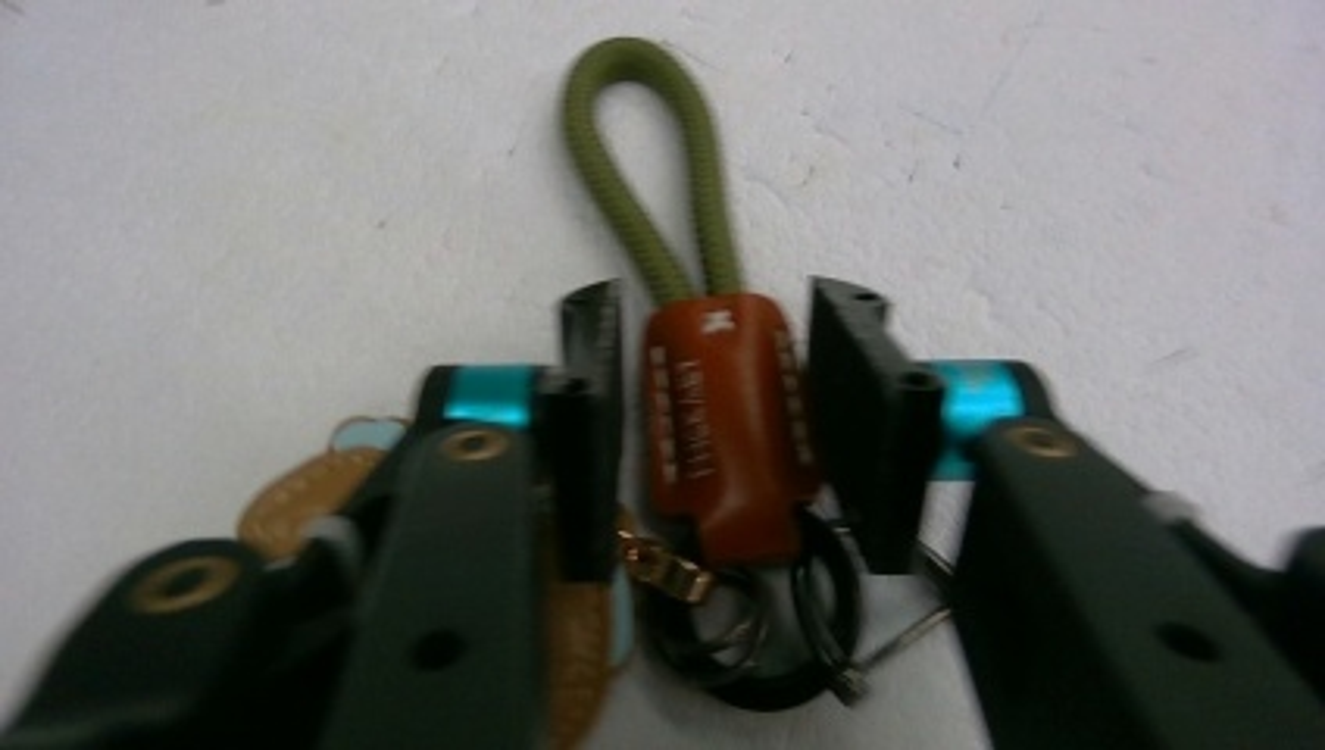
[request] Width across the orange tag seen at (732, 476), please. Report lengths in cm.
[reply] 2.2 cm.
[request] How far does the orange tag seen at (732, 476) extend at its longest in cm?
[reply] 3.7 cm.
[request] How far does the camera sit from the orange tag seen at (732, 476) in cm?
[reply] 9.2 cm.
